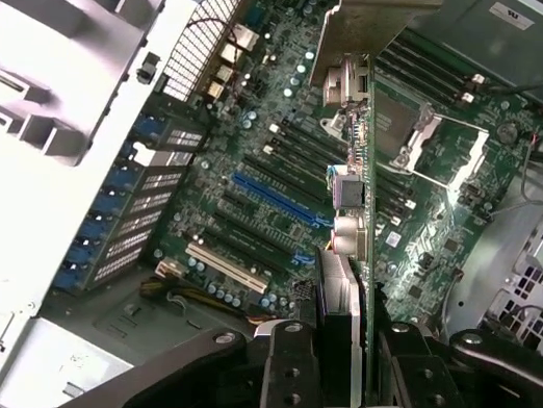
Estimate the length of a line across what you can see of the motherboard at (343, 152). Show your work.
True span ≈ 31.5 cm
Endpoints: (255, 322), (408, 31)
Span in the image = √((408 − 255)² + (322 − 31)²) = 329 px
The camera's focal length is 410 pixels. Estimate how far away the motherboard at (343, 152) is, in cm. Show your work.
Depth = focal length × true span / span in the image = 410 × 31.5 / 329 = 39.3 cm
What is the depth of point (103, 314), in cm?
29.7
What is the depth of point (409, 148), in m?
0.397
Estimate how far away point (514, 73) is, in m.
0.371
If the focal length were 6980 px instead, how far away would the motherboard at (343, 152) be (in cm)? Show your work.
Depth = focal length × true span / span in the image = 6980 × 31.5 / 329 = 668.3 cm
